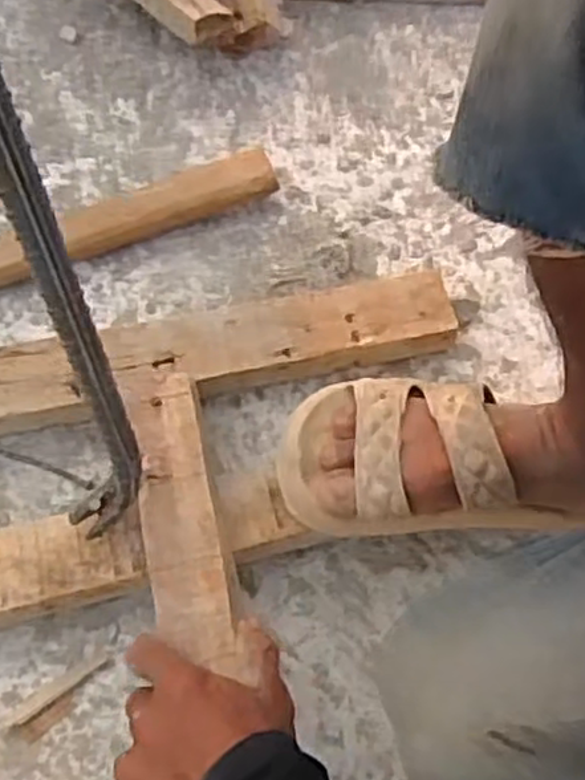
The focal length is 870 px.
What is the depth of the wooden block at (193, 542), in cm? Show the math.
Edge pixels: (158, 368), (209, 668)
Real span ≈ 19.5 cm
Apparent span = sqrt((209 - 158)^2 + (668 - 368)^2) = 304 px
Distance = focal length * real span / apparent span = 870 * 19.5 / 304 = 55.8 cm
